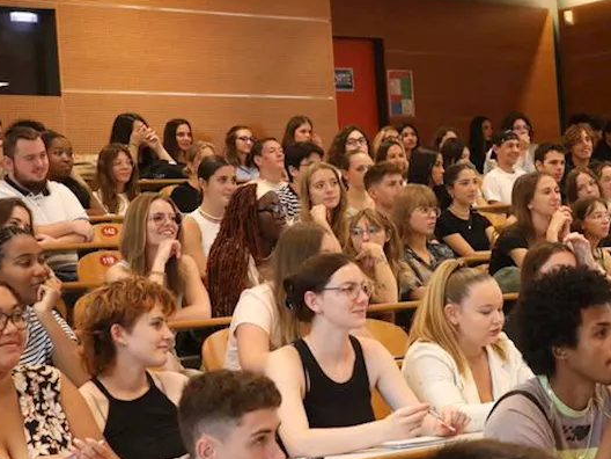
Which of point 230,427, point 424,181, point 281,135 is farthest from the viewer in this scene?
point 281,135

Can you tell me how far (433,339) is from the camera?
466cm

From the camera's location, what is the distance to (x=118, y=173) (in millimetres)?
9208

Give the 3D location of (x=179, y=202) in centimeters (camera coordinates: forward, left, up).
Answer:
(935, 80, 17)

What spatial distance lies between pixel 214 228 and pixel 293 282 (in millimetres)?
3116

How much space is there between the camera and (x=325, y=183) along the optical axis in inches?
280

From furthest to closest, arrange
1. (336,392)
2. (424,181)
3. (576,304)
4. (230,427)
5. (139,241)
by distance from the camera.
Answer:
(424,181)
(139,241)
(336,392)
(576,304)
(230,427)

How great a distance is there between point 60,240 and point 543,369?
4072mm

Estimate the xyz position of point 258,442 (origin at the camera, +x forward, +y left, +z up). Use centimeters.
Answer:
(278, 9, -41)

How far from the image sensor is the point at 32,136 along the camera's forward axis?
7460mm

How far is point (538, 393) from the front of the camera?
134 inches

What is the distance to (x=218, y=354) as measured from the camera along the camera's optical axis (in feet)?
18.1

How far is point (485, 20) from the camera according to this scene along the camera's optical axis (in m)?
15.4

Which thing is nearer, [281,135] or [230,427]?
[230,427]

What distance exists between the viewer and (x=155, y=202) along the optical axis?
21.3ft

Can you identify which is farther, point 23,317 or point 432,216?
point 432,216

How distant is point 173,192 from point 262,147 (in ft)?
2.30

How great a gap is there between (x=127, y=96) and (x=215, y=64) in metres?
0.89

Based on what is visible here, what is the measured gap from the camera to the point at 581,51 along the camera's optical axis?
1583cm

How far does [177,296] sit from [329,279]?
2330 mm

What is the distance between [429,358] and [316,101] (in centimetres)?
788

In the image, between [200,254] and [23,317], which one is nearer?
[23,317]

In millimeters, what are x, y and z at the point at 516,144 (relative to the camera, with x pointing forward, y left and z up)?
(10533, -1555, 627)
